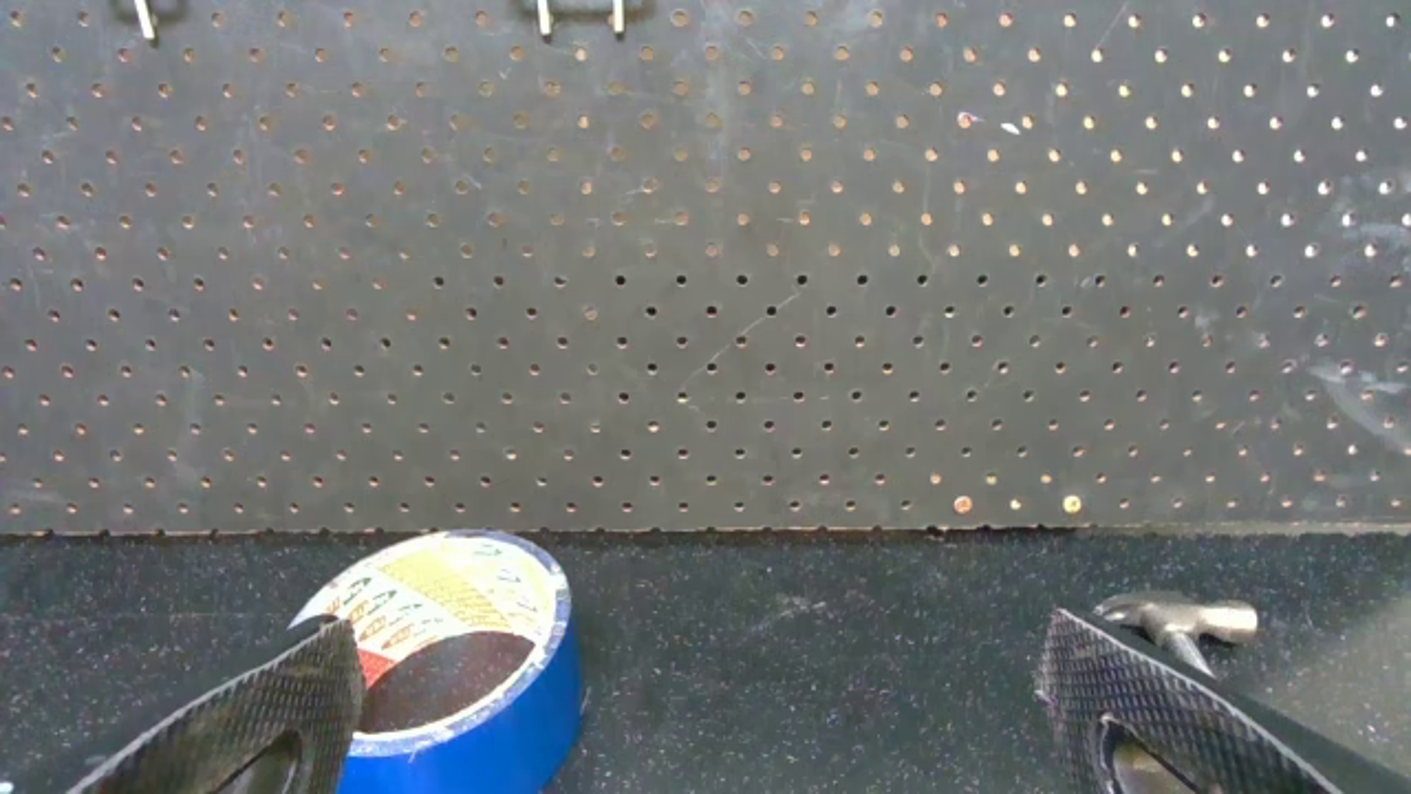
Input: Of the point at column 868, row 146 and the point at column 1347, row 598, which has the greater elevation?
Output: point at column 868, row 146
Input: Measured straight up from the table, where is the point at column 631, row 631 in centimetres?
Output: 0.0
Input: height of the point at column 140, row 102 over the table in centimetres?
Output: 18.3
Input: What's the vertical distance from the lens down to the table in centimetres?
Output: 22.6
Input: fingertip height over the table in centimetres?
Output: 14.9
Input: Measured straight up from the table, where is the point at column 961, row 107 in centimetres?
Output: 18.0
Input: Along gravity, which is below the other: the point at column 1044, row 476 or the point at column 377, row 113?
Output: point at column 1044, row 476
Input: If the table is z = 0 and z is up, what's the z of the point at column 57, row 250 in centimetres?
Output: 12.7
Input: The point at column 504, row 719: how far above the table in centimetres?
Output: 4.0
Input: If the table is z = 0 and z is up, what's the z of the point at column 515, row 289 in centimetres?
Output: 11.0
